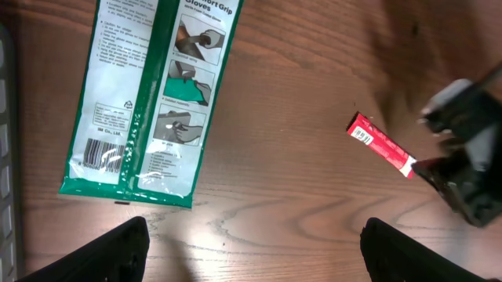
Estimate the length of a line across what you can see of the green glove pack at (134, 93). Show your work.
Physical size ≈ 13.3 cm
Edges: (83, 83), (213, 109)
Size in the image = sqrt((213 - 83)^2 + (109 - 83)^2) = 133 px
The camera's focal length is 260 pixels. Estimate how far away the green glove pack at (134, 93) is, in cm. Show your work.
Distance = focal length * physical size / size in the image = 260 * 13.3 / 133 = 26.0 cm
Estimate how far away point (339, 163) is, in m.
0.375
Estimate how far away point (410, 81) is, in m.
0.384
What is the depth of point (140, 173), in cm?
27.9
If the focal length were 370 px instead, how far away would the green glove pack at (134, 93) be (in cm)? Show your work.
Distance = focal length * physical size / size in the image = 370 * 13.3 / 133 = 37.0 cm
